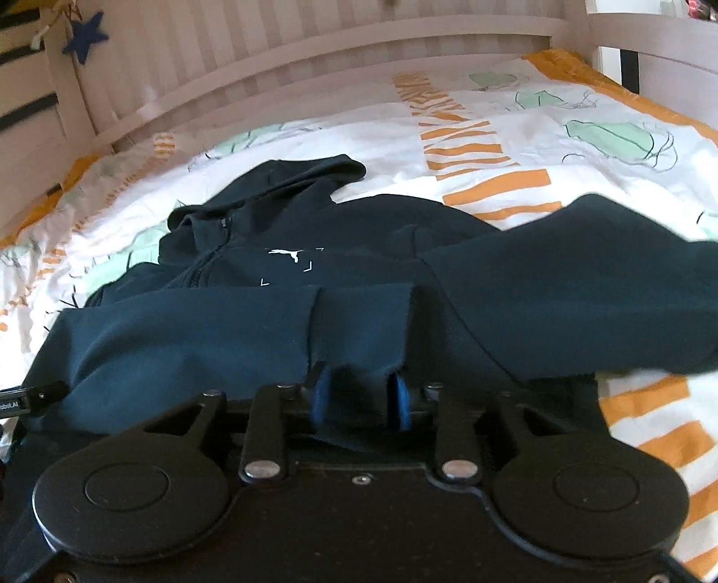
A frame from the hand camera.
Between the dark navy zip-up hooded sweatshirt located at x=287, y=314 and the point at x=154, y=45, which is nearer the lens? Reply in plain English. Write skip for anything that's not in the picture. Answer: The dark navy zip-up hooded sweatshirt located at x=287, y=314 is the nearer one.
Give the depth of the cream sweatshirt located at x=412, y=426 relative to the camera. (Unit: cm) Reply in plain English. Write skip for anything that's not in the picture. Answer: skip
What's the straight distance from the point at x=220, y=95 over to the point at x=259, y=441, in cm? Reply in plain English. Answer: approx 123.6 centimetres
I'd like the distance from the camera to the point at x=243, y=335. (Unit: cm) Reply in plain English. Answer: Estimated at 15.6 centimetres.
